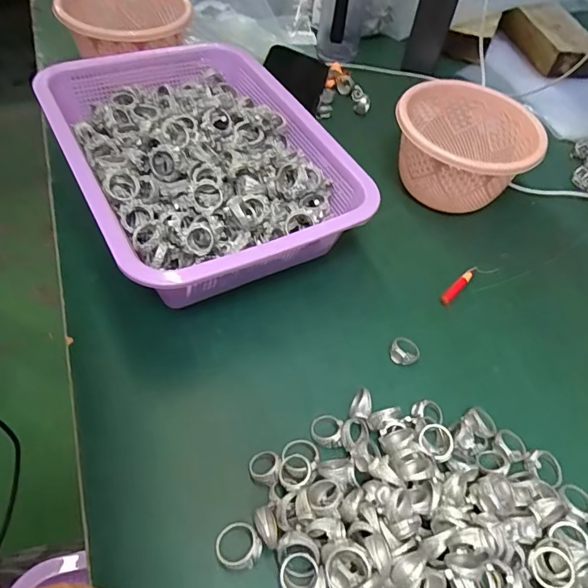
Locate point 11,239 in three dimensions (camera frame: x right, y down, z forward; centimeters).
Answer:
(-79.8, -15.3, 134.5)

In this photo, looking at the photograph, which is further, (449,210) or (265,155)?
(449,210)

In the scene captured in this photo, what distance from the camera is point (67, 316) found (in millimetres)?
394

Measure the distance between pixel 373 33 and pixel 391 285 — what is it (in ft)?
1.733

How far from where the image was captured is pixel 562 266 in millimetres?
501

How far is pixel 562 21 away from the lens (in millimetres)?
796

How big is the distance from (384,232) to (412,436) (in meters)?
0.233

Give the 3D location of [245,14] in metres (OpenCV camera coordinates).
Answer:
(-0.076, -0.437, 0.745)

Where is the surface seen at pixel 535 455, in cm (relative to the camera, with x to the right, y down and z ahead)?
(17.8, 12.0, 35.2)

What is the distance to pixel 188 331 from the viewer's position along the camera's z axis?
1.291 feet

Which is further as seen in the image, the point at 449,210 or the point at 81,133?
the point at 449,210

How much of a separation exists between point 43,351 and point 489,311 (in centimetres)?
103.0

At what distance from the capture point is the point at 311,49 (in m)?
0.737

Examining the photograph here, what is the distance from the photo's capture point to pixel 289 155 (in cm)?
43.7

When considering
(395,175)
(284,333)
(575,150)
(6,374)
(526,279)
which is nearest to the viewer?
(284,333)

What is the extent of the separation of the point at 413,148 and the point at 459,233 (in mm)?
104

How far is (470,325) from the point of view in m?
0.434

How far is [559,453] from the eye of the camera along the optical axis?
37.9 cm

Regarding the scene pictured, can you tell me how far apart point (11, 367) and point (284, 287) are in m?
0.948

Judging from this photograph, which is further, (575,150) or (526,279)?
(575,150)

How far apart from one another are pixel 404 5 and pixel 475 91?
336 millimetres

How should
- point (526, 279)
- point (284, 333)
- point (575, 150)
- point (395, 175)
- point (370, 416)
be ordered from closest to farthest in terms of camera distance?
point (370, 416) < point (284, 333) < point (526, 279) < point (395, 175) < point (575, 150)

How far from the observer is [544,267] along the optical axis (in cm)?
49.6
